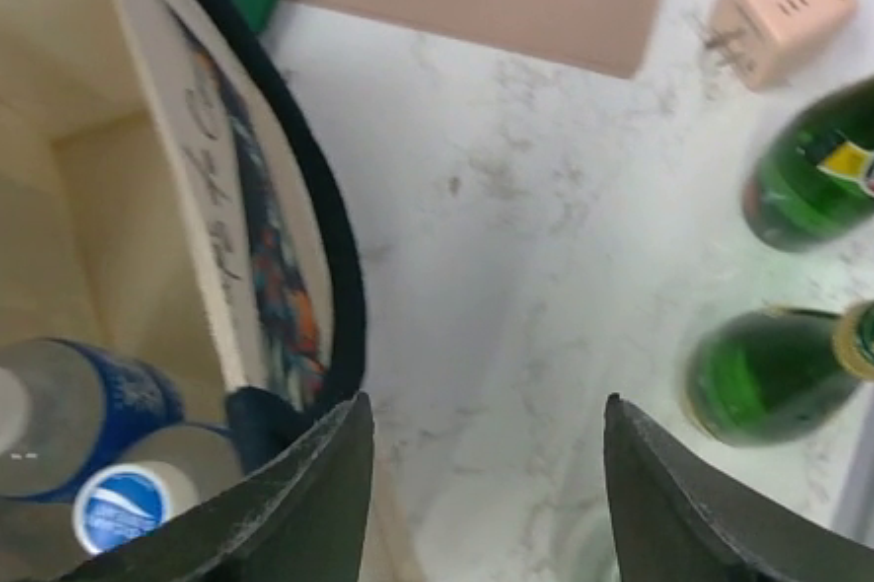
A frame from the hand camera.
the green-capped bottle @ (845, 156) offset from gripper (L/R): right: 0.165 metres
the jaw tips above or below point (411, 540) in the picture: above
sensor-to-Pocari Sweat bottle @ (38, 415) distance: 0.261 metres
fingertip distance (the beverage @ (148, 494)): 0.136 metres
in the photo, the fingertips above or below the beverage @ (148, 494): above
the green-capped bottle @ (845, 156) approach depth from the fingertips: 0.206 metres
